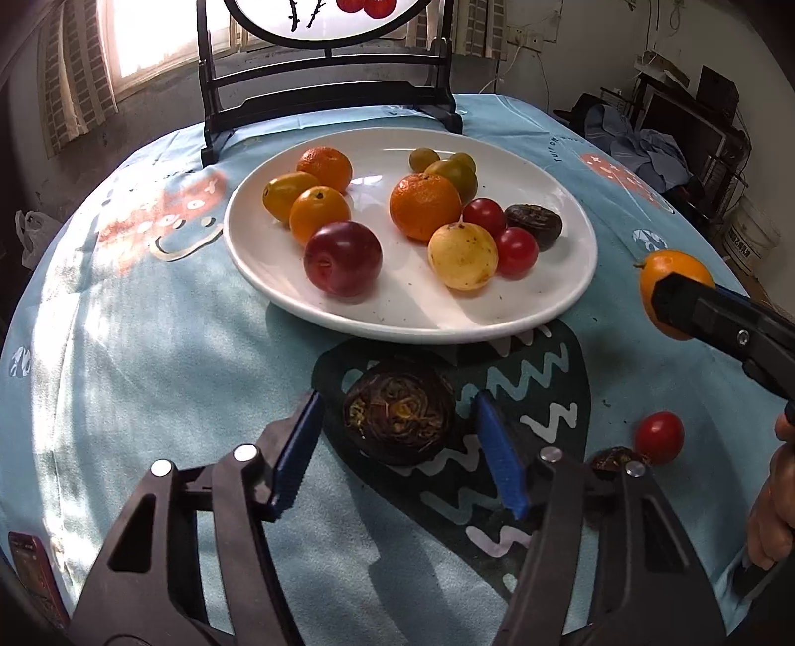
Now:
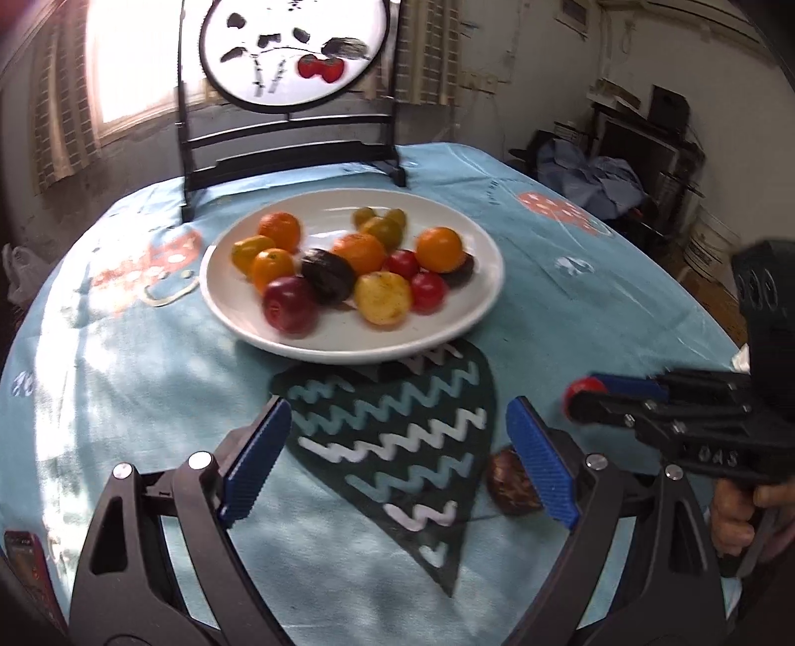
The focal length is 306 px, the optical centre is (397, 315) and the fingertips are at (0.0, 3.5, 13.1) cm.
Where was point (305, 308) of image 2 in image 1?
[366, 263]
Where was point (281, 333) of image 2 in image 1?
[331, 296]
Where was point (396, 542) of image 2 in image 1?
[477, 574]
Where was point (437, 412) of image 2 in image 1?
[527, 407]
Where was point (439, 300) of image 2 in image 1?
[530, 264]
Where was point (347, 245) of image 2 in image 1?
[414, 187]
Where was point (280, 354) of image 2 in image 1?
[330, 327]
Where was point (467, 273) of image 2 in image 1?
[553, 234]
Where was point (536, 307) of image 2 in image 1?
[618, 282]
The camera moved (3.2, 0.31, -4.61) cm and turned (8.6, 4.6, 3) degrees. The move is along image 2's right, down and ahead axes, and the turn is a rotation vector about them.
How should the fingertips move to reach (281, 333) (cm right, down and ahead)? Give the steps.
In image 1: (331, 296)
Lens distortion: too large to triangulate
Depth: about 20.3 cm
Right of the camera: about -8.1 cm
Down from the camera: about 1.2 cm
From the fingertips = (right, down, depth) - fingertips = (-8.1, 1.2, 20.3) - (0.0, 3.5, 13.1) = (-8.1, -2.3, 7.2) cm
Between the fingers? no
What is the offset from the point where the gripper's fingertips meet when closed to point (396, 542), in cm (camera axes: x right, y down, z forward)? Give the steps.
In image 1: (477, 574)
Lens distortion: too large to triangulate
Depth: about 11.9 cm
Right of the camera: about -0.1 cm
Down from the camera: about 11.1 cm
From the fingertips = (right, down, depth) - fingertips = (-0.1, 11.1, 11.9) - (0.0, 3.5, 13.1) = (-0.1, 7.6, -1.2) cm
Between the fingers? no
